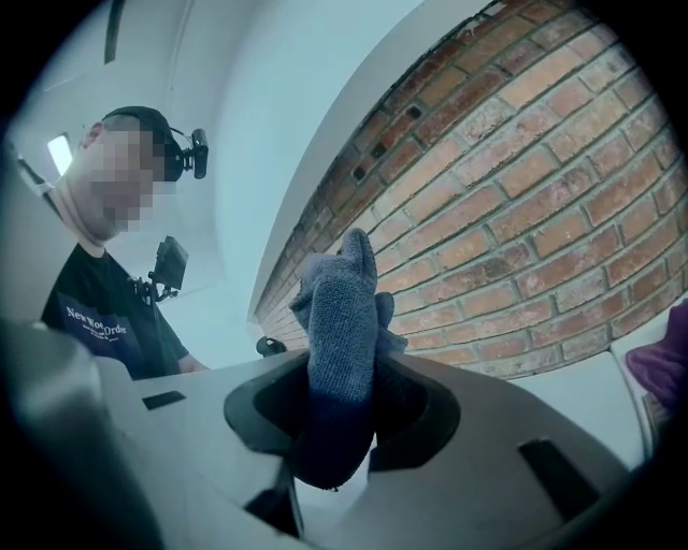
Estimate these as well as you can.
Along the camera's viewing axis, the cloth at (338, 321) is 89 millimeters out.
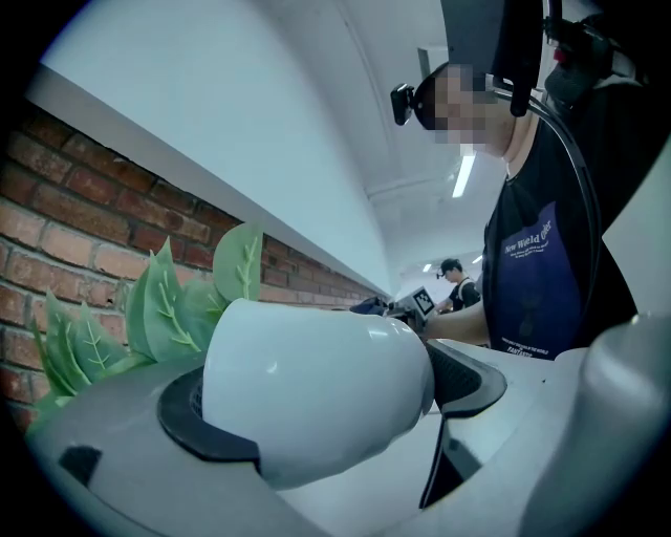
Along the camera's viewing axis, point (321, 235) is 639 millimeters out.
